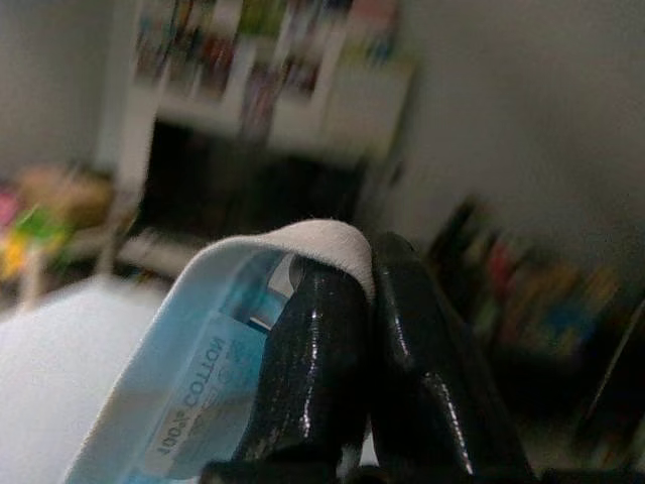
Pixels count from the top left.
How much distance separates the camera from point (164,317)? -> 3.9 inches
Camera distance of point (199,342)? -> 4.1 inches
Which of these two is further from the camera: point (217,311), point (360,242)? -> point (217,311)
